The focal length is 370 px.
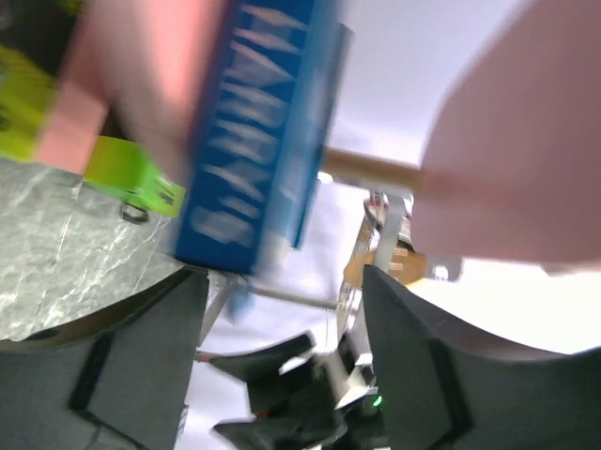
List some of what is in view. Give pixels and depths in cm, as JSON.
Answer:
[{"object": "blue pack", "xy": [249, 141], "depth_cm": 12.9}]

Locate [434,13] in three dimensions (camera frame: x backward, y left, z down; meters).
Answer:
(-0.436, -0.162, -0.257)

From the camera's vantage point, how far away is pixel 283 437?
0.364m

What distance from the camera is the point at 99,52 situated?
1.001ft

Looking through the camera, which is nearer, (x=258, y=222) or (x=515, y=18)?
(x=258, y=222)

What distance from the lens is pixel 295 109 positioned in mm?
130

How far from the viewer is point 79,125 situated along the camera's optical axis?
0.995ft

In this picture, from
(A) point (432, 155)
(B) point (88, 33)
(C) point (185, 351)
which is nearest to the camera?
(C) point (185, 351)

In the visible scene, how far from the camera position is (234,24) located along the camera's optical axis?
128 mm

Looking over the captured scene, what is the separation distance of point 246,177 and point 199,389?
978 mm

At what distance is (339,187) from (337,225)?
103 mm

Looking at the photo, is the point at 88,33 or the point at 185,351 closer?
the point at 185,351

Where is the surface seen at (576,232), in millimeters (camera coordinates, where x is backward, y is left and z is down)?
(-150, -114, 2)

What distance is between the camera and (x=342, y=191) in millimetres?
1006

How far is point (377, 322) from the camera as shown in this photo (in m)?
0.117

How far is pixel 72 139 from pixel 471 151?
1.060 feet

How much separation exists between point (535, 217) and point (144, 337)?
0.184 meters

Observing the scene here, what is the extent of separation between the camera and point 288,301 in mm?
969
